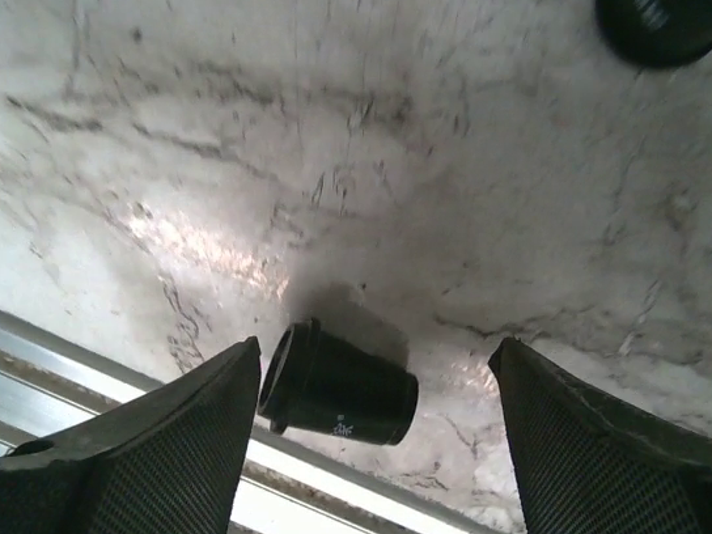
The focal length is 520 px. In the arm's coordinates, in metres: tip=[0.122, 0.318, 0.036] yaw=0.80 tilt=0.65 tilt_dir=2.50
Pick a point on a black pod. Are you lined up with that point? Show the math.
Black pod: at (323, 386)
Where the gripper would land if lowered straight down: (370, 345)
Error right in the image ≈ -0.011 m
Error up in the image ≈ -0.007 m
Image right, in the arm's axes = (cos(yaw), sin(yaw)) = (cos(0.80), sin(0.80)) = (0.697, 0.717)
Image up, in the arm's axes = (-sin(yaw), cos(yaw)) = (-0.717, 0.697)
Move = error right · image right + error up · image up = -0.011 · (0.697, 0.717) + (-0.007) · (-0.717, 0.697) = (-0.003, -0.013) m
Goal = tip + move = (0.122, 0.318) + (-0.003, -0.013) = (0.119, 0.305) m
Distance to move = √((-0.003)² + (-0.013)²) = 0.013 m
Lined up (within 0.02 m)? 0.013 < 0.02, so yes
